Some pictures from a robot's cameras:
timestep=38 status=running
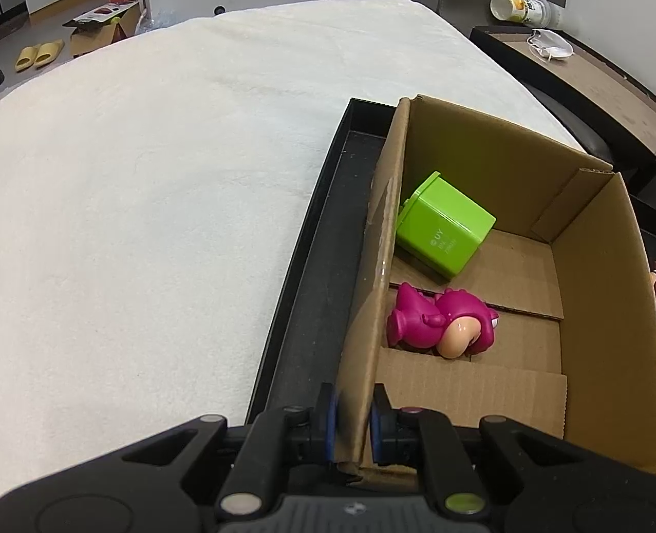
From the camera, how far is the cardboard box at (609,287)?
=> 0.180 metres, roughly.
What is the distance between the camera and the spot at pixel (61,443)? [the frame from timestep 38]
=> Estimated at 0.170 metres.
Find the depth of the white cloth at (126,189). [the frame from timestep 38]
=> Somewhere near 0.271 metres.
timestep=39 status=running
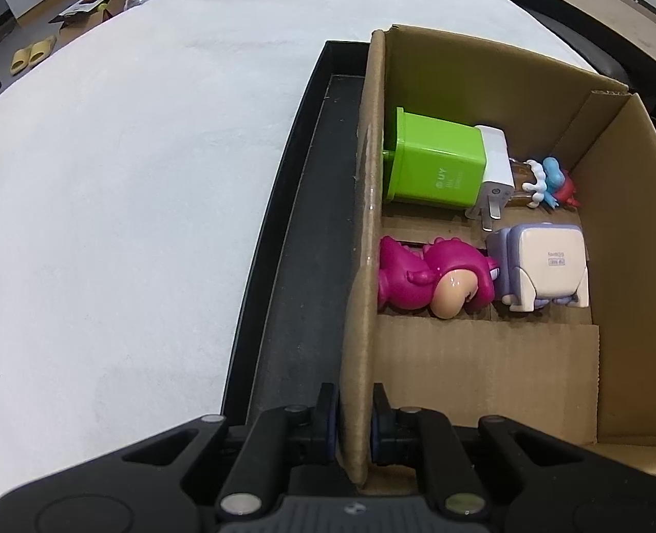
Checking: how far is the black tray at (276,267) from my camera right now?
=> 0.208 metres or so.
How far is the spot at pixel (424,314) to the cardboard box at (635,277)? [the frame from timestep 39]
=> Just about 0.116 metres.
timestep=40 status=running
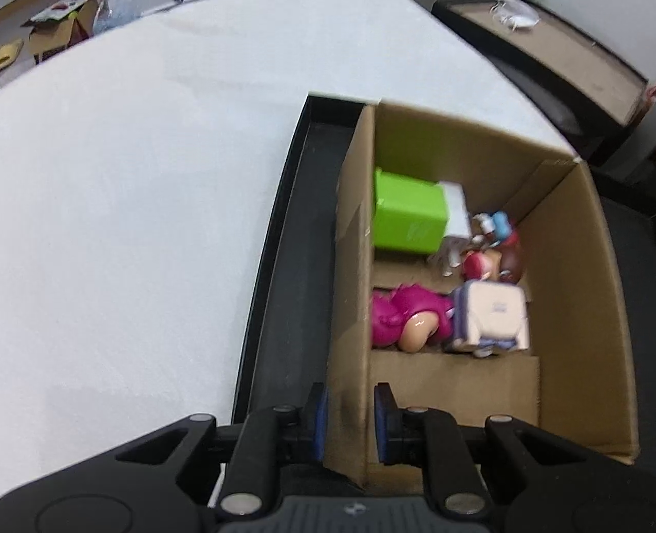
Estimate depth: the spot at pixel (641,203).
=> The depth is 0.308 metres.
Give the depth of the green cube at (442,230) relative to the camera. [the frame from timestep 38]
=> It's 0.208 metres away.
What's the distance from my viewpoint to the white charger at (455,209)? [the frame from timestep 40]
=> Somewhere near 0.236 metres.
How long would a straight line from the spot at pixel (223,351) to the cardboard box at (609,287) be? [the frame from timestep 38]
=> The distance is about 0.232 metres.
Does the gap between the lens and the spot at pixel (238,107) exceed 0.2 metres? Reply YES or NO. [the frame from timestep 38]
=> YES.
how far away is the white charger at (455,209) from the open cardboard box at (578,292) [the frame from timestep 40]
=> The distance is about 0.095 metres.
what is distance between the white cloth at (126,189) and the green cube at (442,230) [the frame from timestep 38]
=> Just about 0.237 metres.
